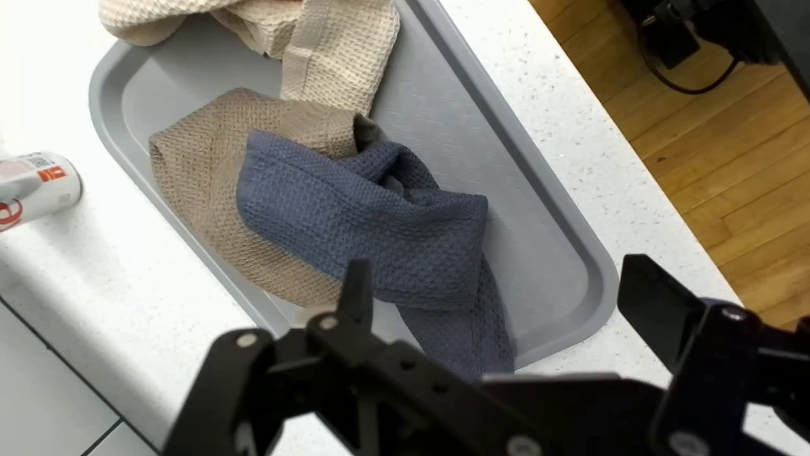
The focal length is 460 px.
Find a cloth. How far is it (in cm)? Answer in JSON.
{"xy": [321, 204], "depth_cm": 30.1}
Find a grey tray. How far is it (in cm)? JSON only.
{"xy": [443, 113], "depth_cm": 35.1}
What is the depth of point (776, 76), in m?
1.017
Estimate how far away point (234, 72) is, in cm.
37.4
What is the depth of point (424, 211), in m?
0.299
